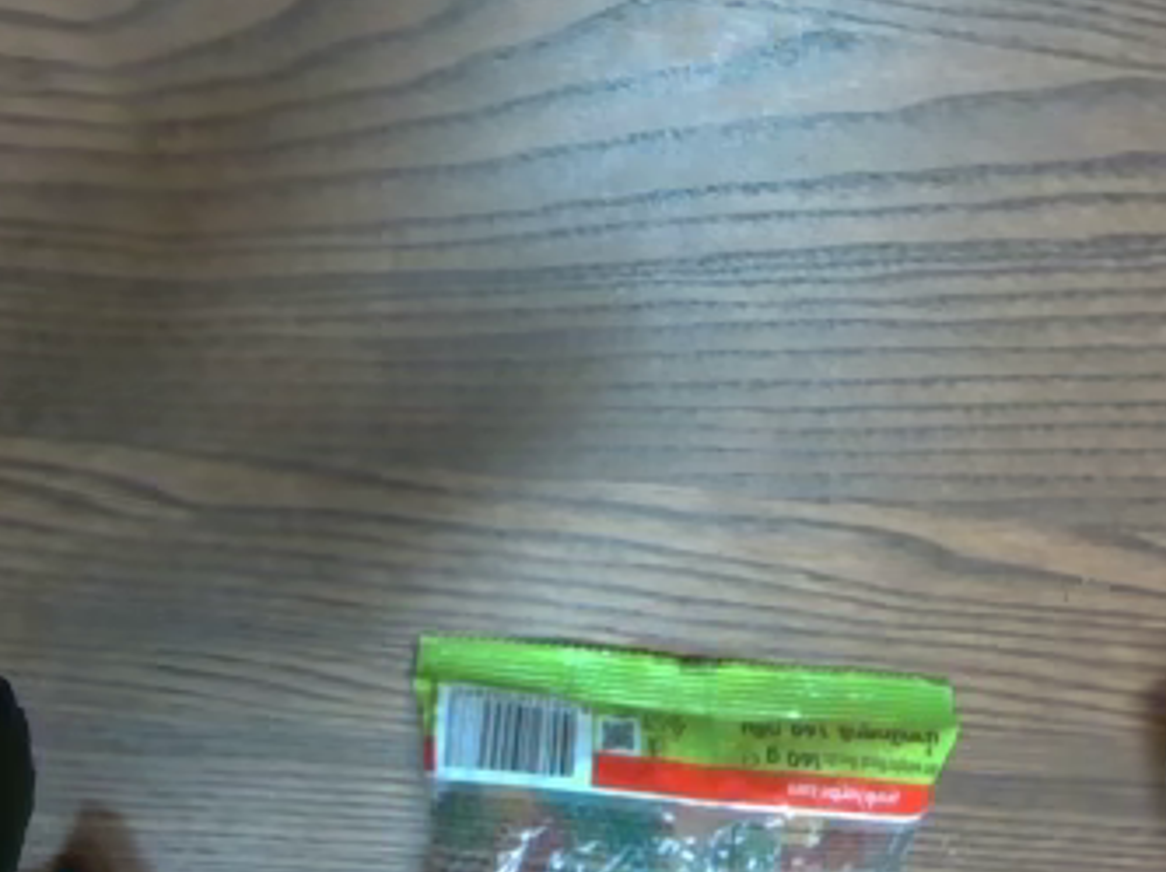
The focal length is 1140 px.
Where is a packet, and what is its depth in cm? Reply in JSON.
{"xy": [681, 796], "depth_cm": 27.3}
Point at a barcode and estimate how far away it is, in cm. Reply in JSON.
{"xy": [509, 737], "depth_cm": 27.5}
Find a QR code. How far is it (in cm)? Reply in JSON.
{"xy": [618, 726], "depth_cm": 28.1}
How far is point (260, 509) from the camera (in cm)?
27.9
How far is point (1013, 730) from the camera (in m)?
0.315
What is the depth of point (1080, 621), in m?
0.312
